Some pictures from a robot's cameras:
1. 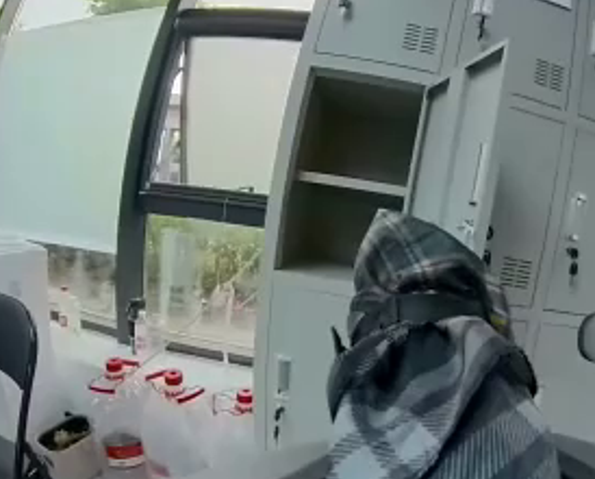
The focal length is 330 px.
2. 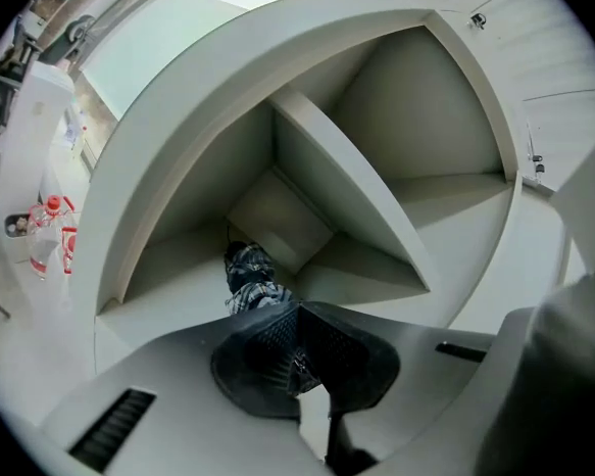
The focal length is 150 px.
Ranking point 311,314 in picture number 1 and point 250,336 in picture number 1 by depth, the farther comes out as point 250,336 in picture number 1.
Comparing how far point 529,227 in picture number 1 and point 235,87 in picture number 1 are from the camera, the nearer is point 529,227 in picture number 1.
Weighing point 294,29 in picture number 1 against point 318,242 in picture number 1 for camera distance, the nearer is point 318,242 in picture number 1.
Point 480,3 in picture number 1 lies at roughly 57.8 centimetres from the camera.
